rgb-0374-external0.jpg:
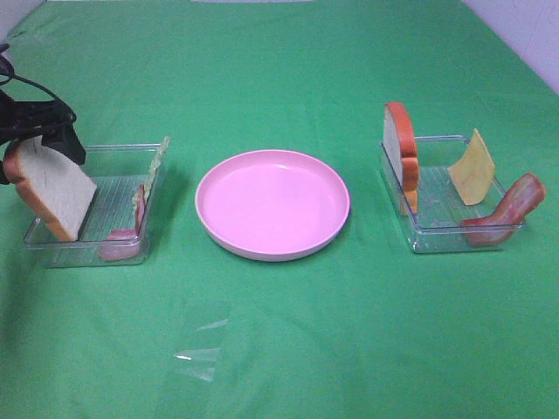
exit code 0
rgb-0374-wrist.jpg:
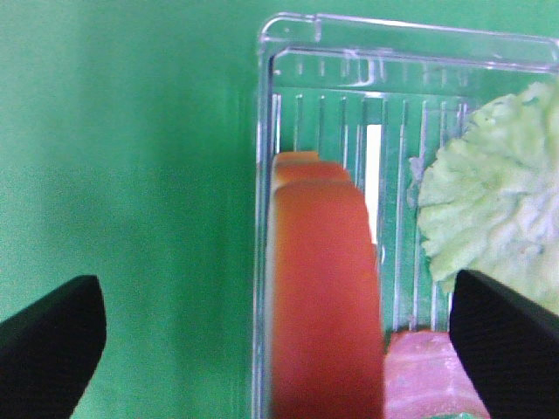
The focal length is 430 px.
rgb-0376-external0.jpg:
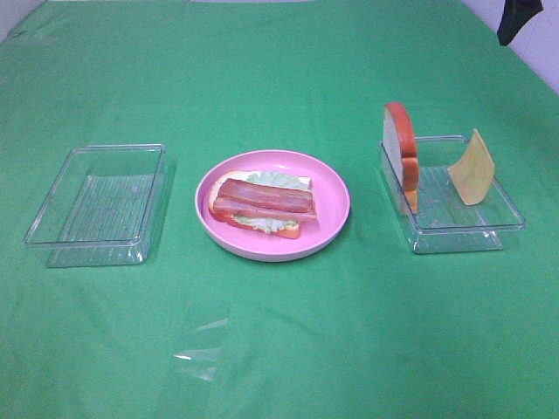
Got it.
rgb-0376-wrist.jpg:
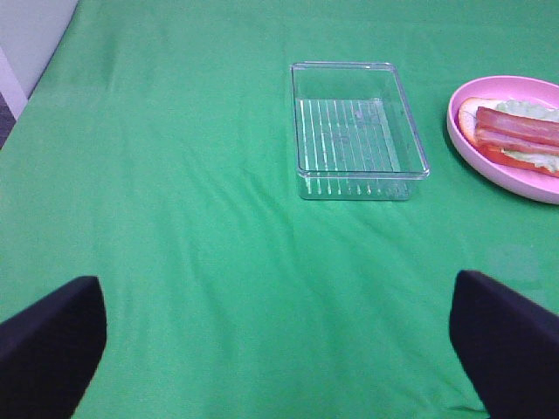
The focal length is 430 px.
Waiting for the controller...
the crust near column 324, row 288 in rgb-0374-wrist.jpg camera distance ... 7.8cm
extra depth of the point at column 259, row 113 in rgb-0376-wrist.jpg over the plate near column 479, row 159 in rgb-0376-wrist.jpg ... 7.4cm
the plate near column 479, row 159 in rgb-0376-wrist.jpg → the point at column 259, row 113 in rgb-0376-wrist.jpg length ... 26.6cm
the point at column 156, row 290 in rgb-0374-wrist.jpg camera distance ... 19.0cm
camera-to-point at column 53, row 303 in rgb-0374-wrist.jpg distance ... 9.8cm
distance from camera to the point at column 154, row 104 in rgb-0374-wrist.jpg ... 18.6cm
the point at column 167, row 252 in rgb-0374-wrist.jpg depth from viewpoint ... 19.1cm
